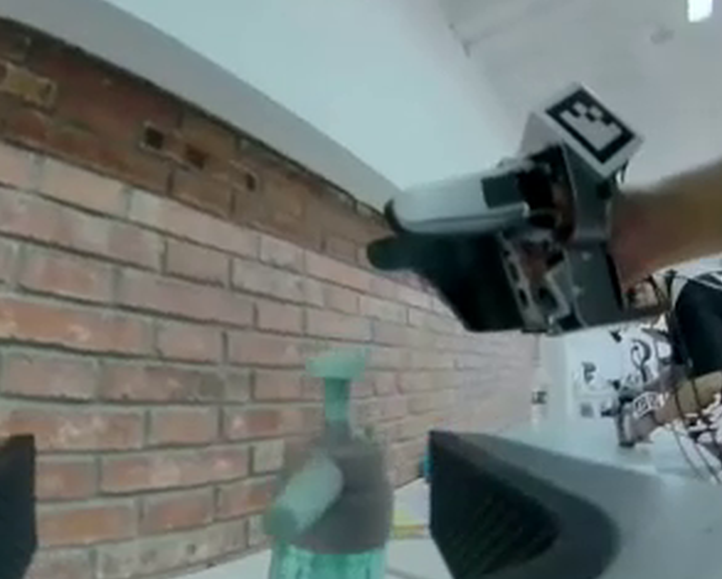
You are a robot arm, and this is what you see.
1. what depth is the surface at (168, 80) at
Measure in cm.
It's about 41.2 centimetres away.
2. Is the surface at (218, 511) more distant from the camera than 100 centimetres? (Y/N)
N
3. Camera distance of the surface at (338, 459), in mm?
The surface at (338, 459) sits about 186 millimetres away.
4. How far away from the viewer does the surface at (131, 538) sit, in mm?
About 358 millimetres.
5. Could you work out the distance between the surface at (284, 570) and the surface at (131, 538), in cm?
Approximately 34.0 centimetres.
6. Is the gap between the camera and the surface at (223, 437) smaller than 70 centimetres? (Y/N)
Y
